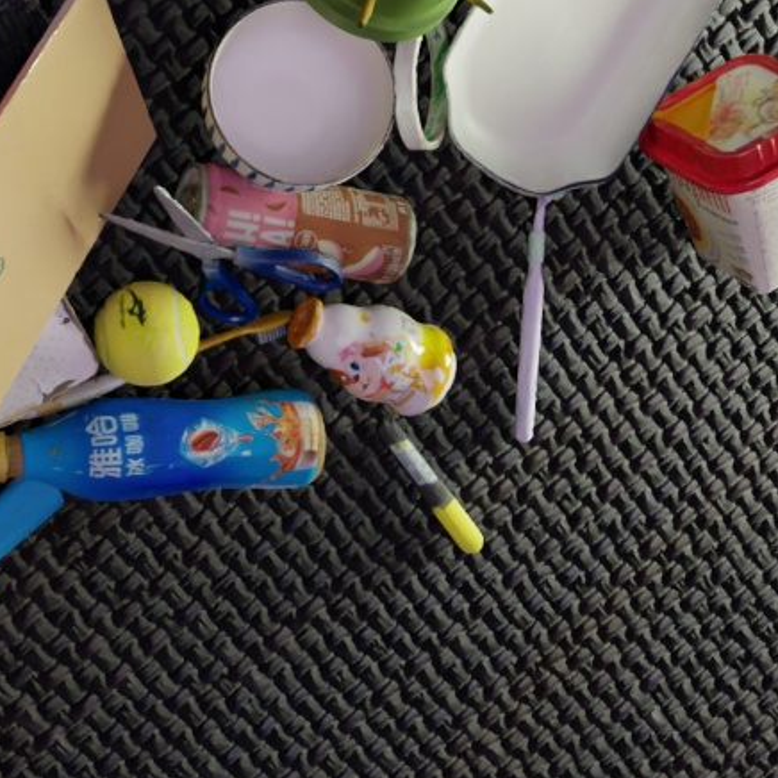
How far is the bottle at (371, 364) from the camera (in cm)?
106.3
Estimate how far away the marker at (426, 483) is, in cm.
113.1
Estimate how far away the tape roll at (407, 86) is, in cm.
102.3
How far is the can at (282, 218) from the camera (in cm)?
102.8
